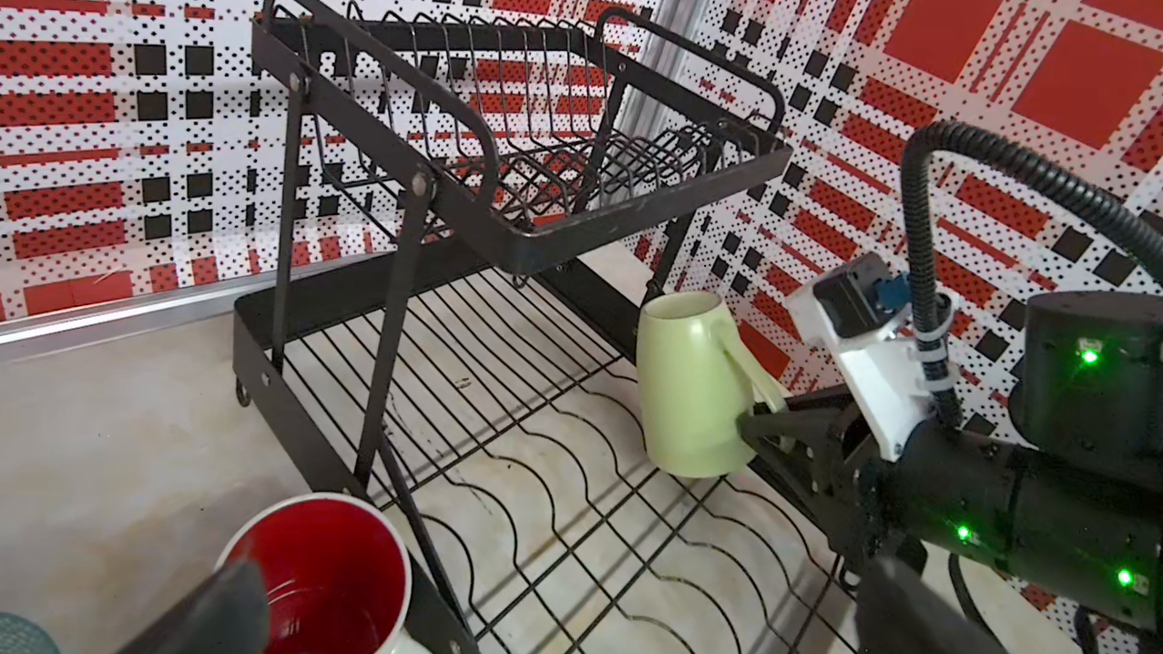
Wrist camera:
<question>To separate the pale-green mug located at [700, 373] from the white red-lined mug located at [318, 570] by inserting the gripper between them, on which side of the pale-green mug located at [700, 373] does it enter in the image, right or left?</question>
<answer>left</answer>
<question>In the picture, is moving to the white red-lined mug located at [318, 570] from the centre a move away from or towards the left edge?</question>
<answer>towards</answer>
